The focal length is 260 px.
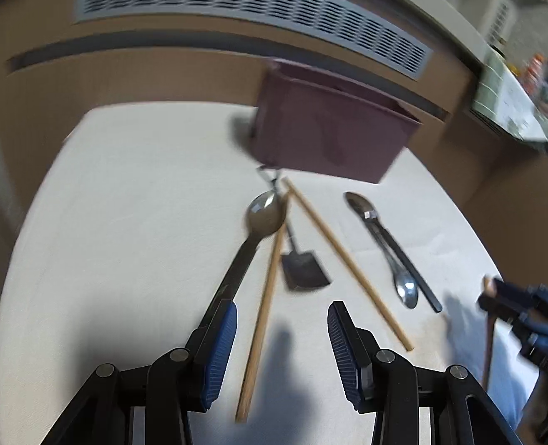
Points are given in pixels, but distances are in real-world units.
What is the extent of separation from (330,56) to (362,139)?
0.643ft

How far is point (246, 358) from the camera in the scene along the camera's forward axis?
14.1 cm

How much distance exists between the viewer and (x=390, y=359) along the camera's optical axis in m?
0.07

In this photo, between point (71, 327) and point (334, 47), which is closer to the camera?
point (71, 327)

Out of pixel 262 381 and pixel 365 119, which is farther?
pixel 365 119

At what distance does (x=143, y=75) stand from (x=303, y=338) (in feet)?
1.28

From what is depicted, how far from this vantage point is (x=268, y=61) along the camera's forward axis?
0.785ft

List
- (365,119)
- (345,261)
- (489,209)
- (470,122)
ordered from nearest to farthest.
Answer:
(345,261) → (365,119) → (470,122) → (489,209)

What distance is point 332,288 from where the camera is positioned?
194 millimetres

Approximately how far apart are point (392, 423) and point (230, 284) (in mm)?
142

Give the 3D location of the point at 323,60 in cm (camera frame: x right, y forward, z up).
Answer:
(7.7, 35.4, 26.6)

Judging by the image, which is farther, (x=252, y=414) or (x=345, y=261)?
(x=345, y=261)

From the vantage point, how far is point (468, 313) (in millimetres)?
213

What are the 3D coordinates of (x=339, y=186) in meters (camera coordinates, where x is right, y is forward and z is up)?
(0.077, 0.295, 0.043)

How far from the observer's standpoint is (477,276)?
0.859 ft

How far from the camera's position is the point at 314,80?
0.28 metres

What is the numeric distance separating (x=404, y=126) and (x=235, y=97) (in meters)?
0.26

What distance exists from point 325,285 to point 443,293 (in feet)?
0.48

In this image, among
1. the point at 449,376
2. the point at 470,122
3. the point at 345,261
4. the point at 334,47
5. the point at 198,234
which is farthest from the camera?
the point at 470,122

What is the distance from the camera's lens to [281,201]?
24.1 centimetres

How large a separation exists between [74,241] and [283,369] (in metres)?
0.18

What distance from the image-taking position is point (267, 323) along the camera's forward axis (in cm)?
16.1

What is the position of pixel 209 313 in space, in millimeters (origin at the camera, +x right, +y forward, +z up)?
(-42, 155, -59)
